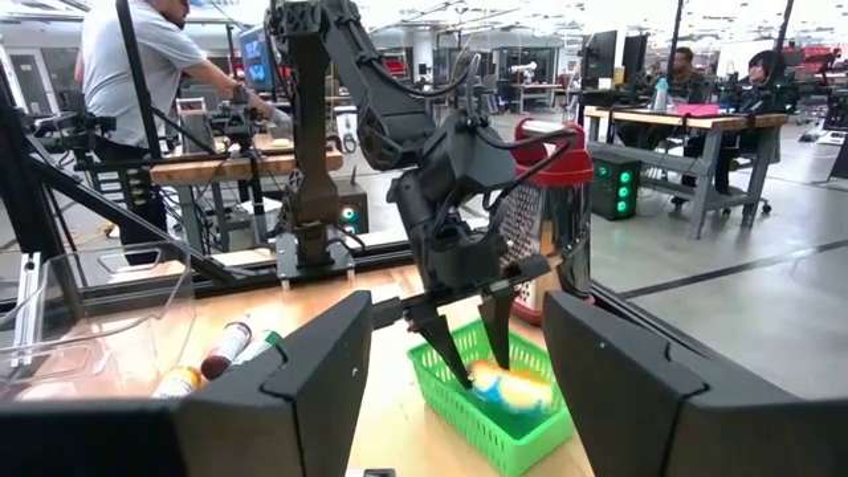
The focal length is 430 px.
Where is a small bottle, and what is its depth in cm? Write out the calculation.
Location: (233, 339)
Edges: (208, 379), (244, 323)
Apparent span = √((244 - 208)² + (379 - 323)²) = 67 px
True span ≈ 7.9 cm
Depth = focal length · true span / apparent span = 430 · 7.9 / 67 = 50.7 cm
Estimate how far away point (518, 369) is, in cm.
42.9
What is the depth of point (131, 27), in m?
1.617
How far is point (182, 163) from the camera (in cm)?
182.7
